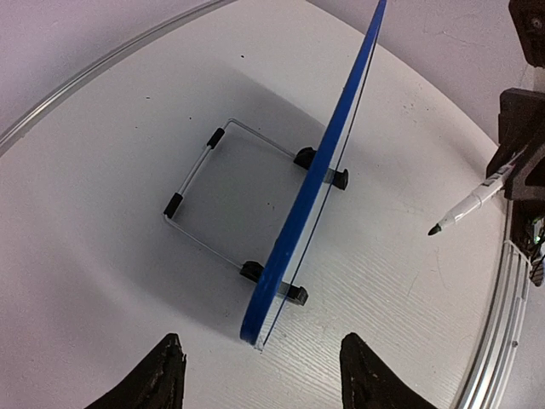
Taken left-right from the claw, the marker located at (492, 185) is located 0.12 m right.
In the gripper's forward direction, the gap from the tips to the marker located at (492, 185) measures 0.05 m.
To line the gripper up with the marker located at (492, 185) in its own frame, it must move 0.04 m up.
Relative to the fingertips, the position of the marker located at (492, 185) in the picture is higher.
